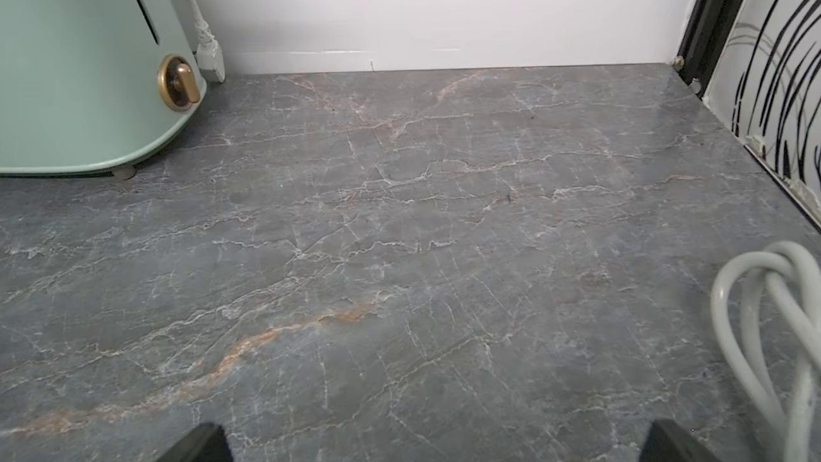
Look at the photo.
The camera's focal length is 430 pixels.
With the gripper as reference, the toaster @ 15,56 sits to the left.
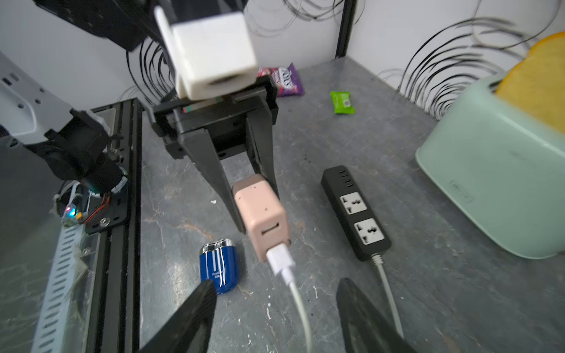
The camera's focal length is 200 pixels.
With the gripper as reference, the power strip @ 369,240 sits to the right.
